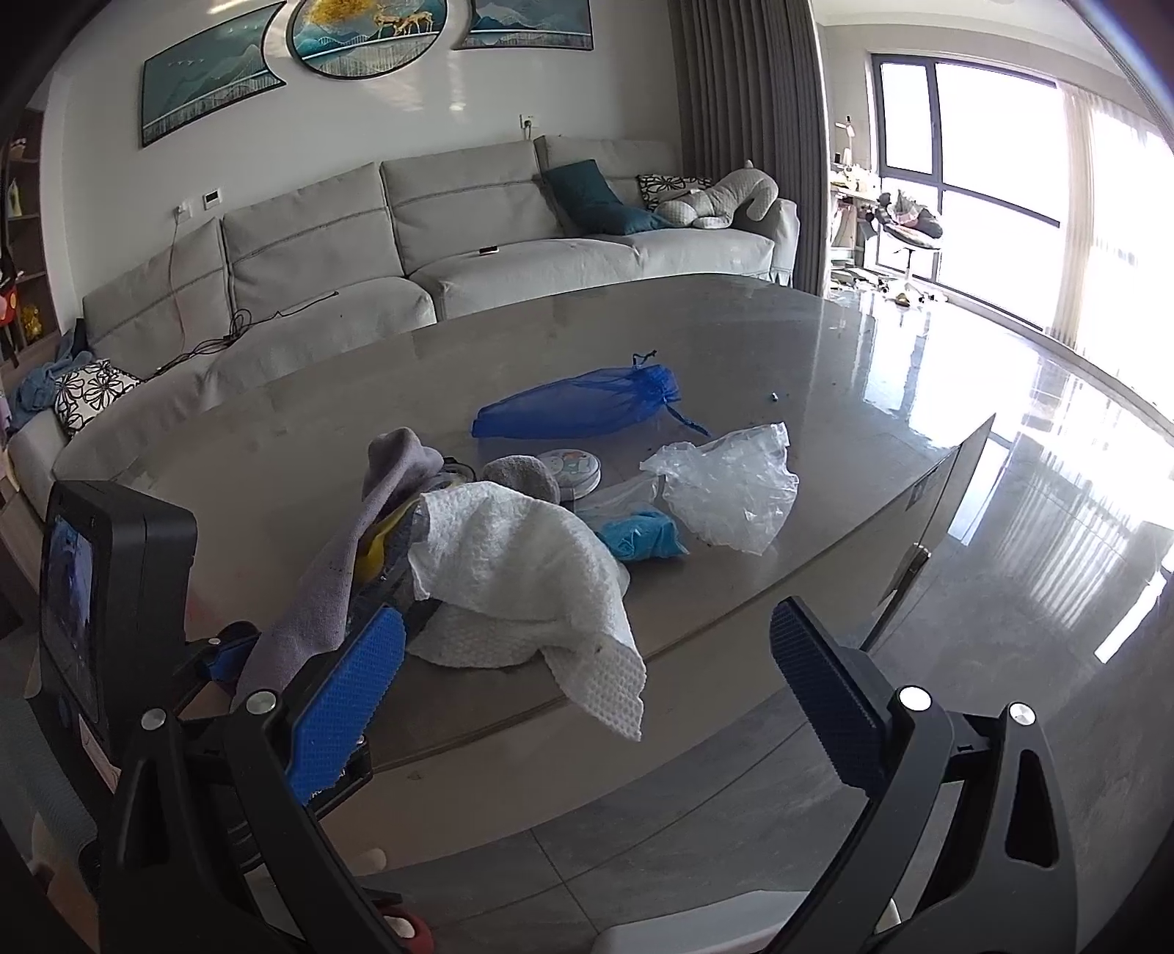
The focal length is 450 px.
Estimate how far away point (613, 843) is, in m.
0.41
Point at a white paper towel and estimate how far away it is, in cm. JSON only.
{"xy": [529, 588], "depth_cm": 21.2}
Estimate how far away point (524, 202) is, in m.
1.66
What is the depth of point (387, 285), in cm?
123.2
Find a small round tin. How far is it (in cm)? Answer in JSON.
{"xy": [569, 470], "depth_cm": 29.7}
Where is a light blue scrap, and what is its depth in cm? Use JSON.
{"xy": [639, 540], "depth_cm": 23.2}
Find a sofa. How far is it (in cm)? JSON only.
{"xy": [441, 228], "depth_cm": 154.1}
